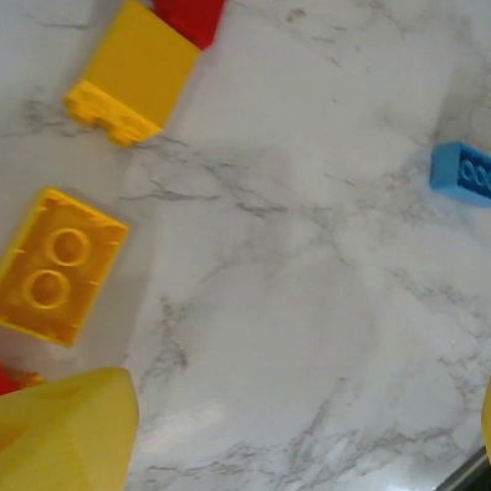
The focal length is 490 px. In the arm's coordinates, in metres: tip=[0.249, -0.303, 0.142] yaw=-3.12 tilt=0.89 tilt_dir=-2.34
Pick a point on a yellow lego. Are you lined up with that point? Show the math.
Yellow lego: pixel (128, 90)
Where the gripper would land if lowered straight down: (96, 331)
Error right in the image ~ -0.002 m
Error up in the image ~ 0.089 m
Image right, in the arm's axes = (cos(yaw), sin(yaw)) = (cos(-3.12), sin(-3.12)) = (-1.000, -0.022)
Image up, in the arm's axes = (-sin(yaw), cos(yaw)) = (0.022, -1.000)
Move = error right * image right + error up * image up = -0.002 * (-1.000, -0.022) + 0.089 * (0.022, -1.000) = (0.004, -0.089) m
Target = tip + move = (0.249, -0.303) + (0.004, -0.089) = (0.253, -0.392) m
Length of the move = sqrt(0.004**2 + (-0.089)**2) = 0.089 m
Lined up (within 0.02 m)? 0.089 >= 0.02, so no
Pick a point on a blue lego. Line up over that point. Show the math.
Blue lego: pixel (465, 174)
Where the gripper would land if lowered straight down: (96, 331)
Error right in the image ~ 0.233 m
Error up in the image ~ 0.093 m
Image right, in the arm's axes = (cos(yaw), sin(yaw)) = (cos(-3.12), sin(-3.12)) = (-1.000, -0.022)
Image up, in the arm's axes = (-sin(yaw), cos(yaw)) = (0.022, -1.000)
Move = error right * image right + error up * image up = 0.233 * (-1.000, -0.022) + 0.093 * (0.022, -1.000) = (-0.231, -0.098) m
Target = tip + move = (0.249, -0.303) + (-0.231, -0.098) = (0.018, -0.401) m
Length of the move = sqrt((-0.231)**2 + (-0.098)**2) = 0.251 m
Lined up already (within 0.02 m)? 0.251 >= 0.02, so no
